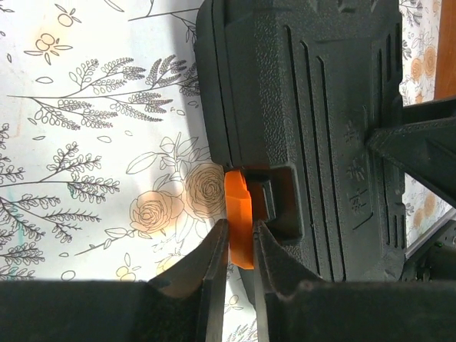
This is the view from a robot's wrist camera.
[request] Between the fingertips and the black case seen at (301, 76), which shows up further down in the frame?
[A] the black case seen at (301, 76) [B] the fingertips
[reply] [B] the fingertips
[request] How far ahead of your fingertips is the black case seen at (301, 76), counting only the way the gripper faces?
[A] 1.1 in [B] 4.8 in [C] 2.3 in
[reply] [C] 2.3 in
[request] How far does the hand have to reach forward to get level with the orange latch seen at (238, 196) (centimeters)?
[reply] 0.6 cm
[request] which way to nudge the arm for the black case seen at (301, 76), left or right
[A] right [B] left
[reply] [A] right
